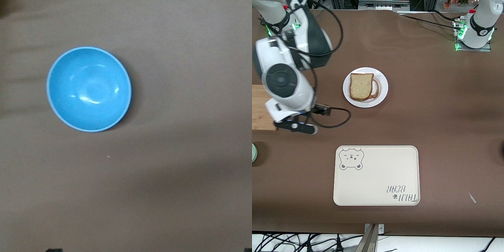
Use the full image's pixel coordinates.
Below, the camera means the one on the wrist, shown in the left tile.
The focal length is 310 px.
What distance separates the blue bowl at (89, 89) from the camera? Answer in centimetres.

54.1cm.

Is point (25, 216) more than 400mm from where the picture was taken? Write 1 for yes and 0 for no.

1

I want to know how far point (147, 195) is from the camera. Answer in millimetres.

It's roughly 569mm from the lens.

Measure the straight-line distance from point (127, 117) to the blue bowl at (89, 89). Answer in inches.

Close to 3.2in.

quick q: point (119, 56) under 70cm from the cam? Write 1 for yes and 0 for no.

1

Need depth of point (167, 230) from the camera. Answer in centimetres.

That's 57.4cm.

